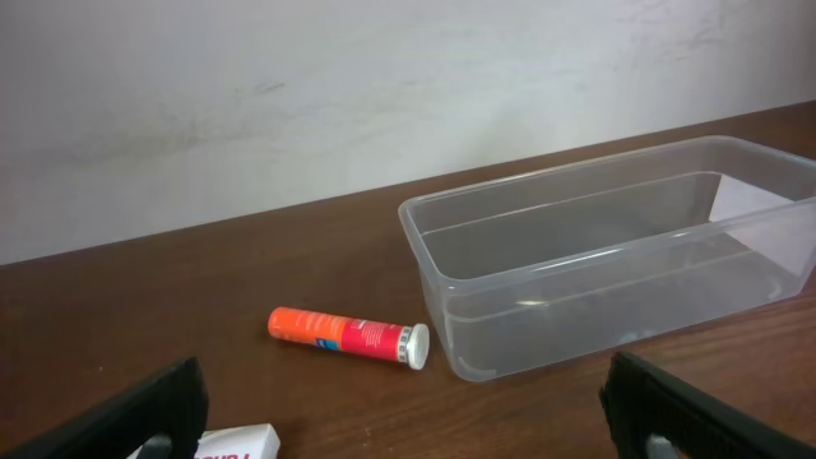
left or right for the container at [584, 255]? right
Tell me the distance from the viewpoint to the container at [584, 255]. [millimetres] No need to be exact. around 265 millimetres
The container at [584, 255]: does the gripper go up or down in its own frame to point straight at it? down
